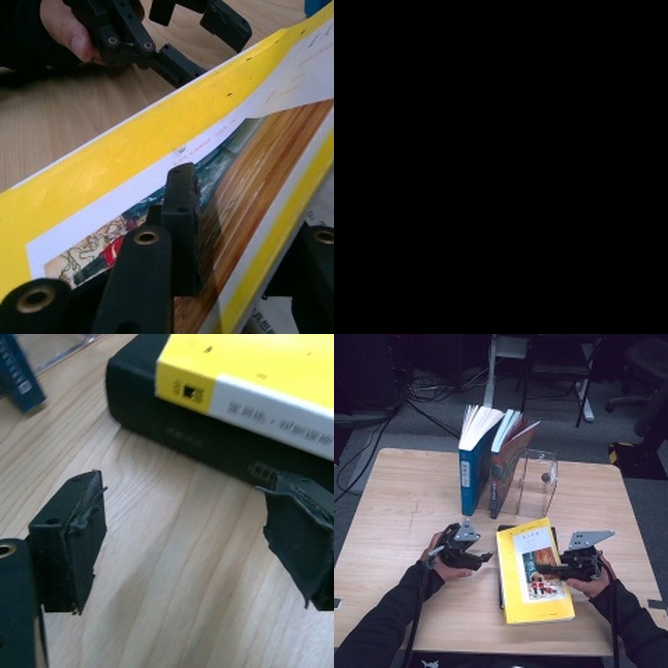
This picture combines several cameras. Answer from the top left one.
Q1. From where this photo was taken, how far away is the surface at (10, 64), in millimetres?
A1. 309 mm

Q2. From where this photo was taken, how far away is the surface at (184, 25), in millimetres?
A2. 333 mm

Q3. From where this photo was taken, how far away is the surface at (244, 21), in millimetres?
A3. 225 mm

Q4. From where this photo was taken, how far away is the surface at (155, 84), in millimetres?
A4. 280 mm

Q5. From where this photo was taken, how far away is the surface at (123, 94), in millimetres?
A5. 285 mm

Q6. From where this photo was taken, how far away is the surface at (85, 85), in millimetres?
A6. 310 mm

